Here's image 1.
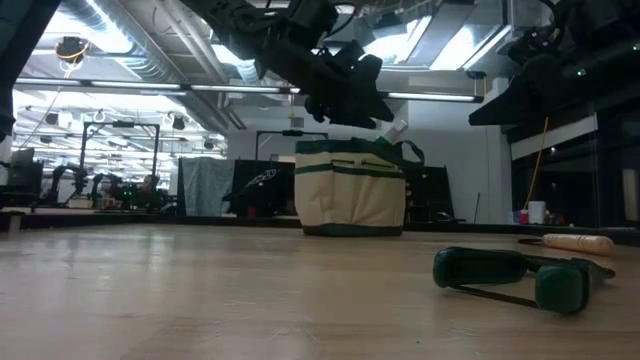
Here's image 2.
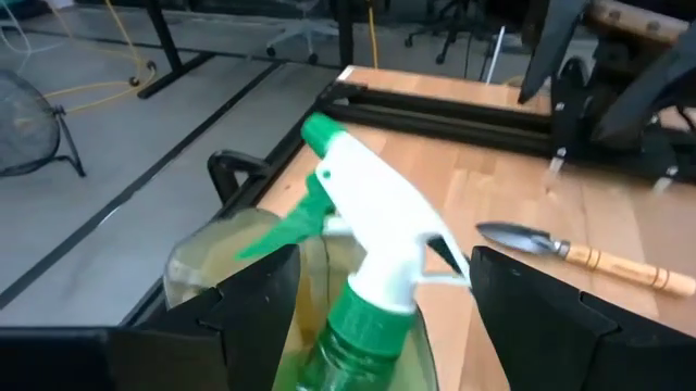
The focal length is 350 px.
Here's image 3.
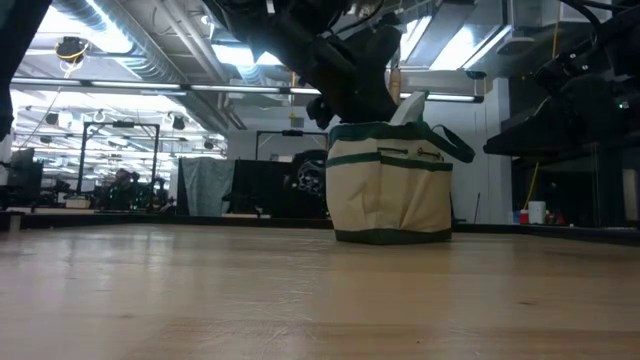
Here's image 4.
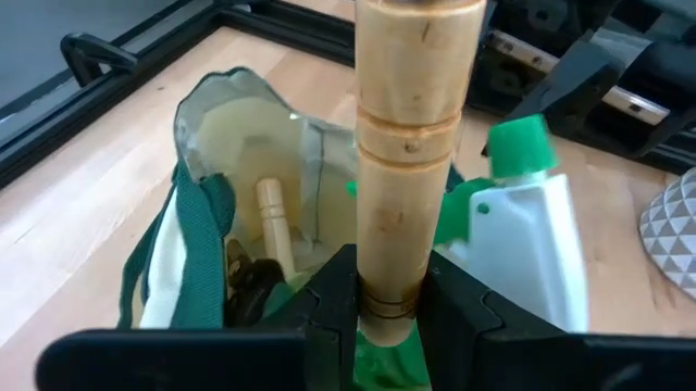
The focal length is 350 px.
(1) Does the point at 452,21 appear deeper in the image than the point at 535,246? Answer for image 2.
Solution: Yes
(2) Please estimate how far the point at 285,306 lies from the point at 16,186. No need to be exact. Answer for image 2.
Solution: Straight line: 239 centimeters.
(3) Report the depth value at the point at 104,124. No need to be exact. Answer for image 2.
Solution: Somewhere near 216 centimeters.
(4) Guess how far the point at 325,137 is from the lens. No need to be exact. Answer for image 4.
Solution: It's 16 centimeters away.
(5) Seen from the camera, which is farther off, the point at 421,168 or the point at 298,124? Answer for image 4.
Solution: It would be the point at 298,124.
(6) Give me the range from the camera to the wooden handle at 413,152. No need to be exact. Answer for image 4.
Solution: I'd say 6 centimeters.
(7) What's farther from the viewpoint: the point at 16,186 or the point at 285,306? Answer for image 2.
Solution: The point at 16,186 is deeper.
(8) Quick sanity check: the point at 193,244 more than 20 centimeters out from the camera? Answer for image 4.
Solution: No
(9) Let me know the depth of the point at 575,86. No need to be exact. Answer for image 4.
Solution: Close to 18 centimeters.
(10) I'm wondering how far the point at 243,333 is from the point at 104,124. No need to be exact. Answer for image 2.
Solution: roughly 263 centimeters
